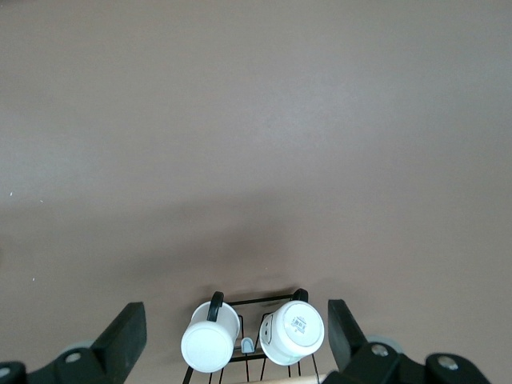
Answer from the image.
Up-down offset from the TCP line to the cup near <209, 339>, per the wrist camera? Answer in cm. Down: 21.7 cm.
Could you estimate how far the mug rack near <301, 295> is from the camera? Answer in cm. 57.6 cm.
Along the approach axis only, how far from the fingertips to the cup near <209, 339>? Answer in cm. 31.6 cm.
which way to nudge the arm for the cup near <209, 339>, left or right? Left.
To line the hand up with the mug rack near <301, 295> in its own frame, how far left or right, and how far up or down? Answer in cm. Right: 9.5 cm and down: 17.8 cm.
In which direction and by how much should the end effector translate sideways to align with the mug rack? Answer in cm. Right: 9.5 cm.
